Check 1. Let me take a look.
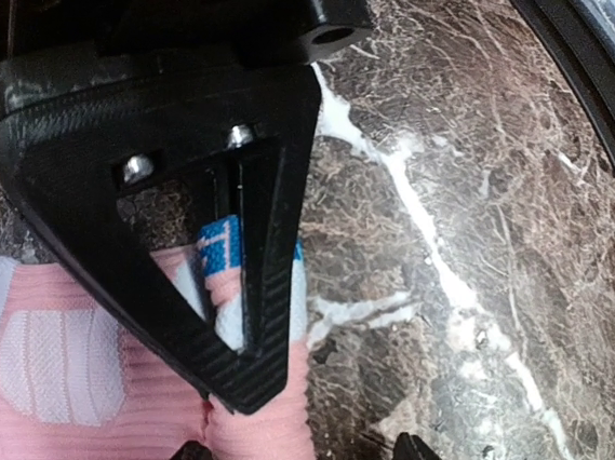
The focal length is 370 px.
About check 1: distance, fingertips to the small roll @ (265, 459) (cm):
1.2
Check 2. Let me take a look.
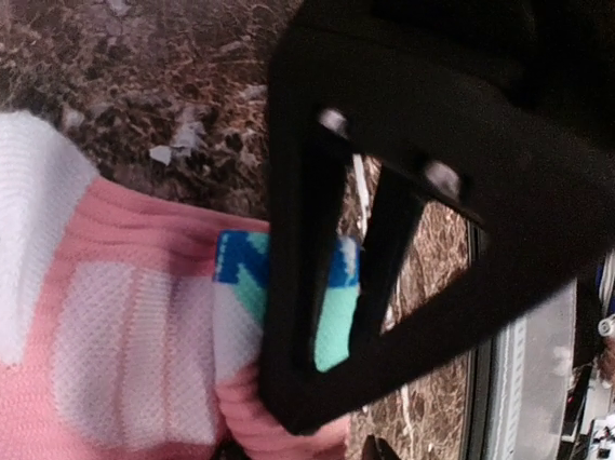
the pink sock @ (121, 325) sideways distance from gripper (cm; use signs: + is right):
-3.9
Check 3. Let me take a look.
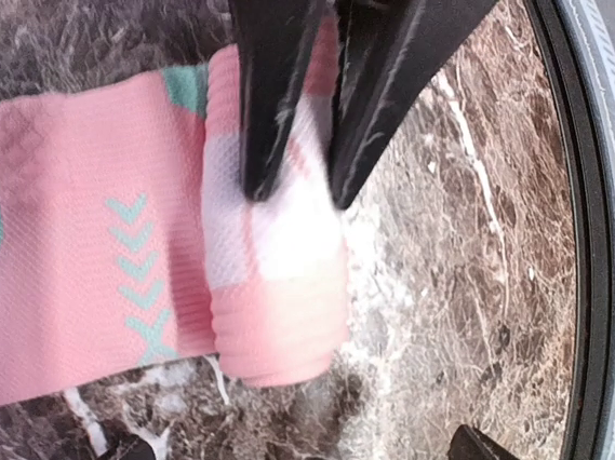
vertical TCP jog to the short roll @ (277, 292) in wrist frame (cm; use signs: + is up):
4.9
